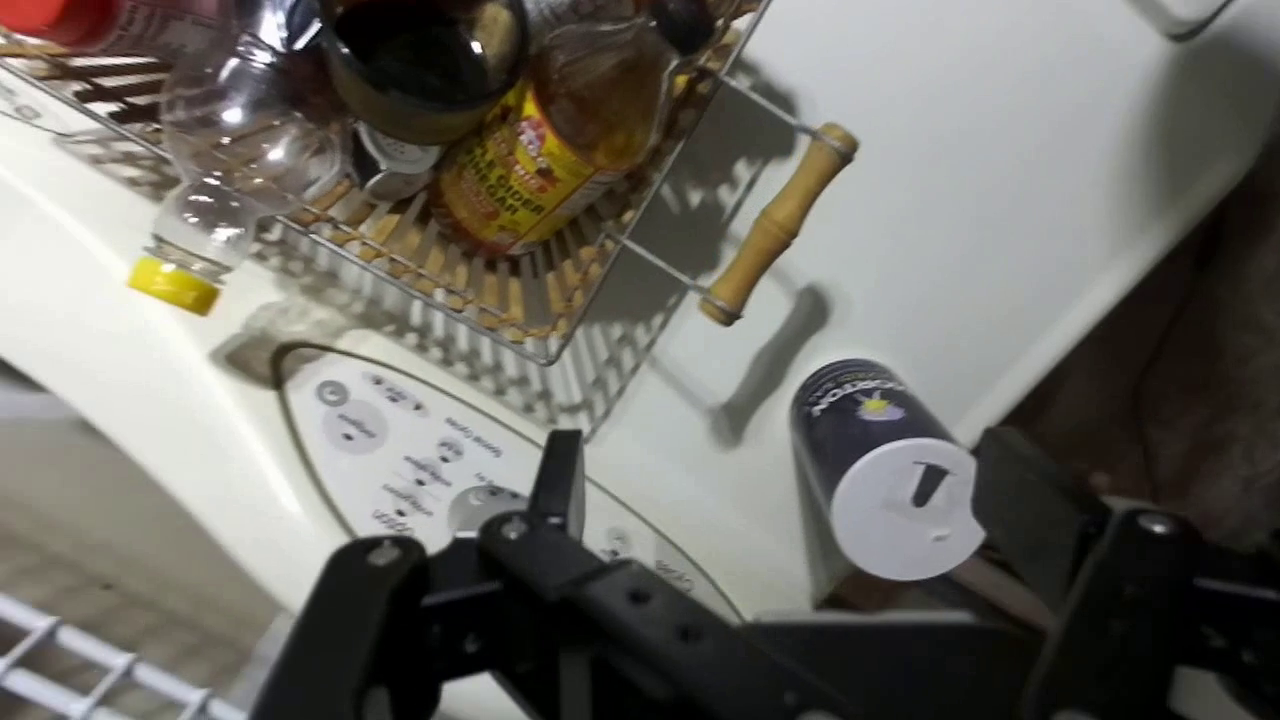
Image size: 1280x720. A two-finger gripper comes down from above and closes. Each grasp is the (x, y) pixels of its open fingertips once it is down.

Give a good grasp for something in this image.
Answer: [[802, 507], [959, 484]]

